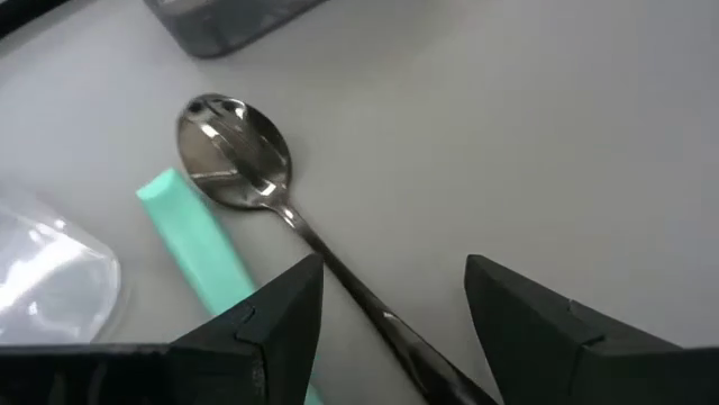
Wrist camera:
Q: In end-effector terms, how much left/right and up/down until the tool tip points at the teal handle?
A: 2.6 inches to the left, then 0.1 inches up
Q: In end-effector terms, how much left/right and up/down until the tool tip points at the black spoon?
A: 2.2 inches to the left, then 0.8 inches up
Q: Quick check: fingertips to the black spoon, along the approach axis, how far?
A: 1.5 inches
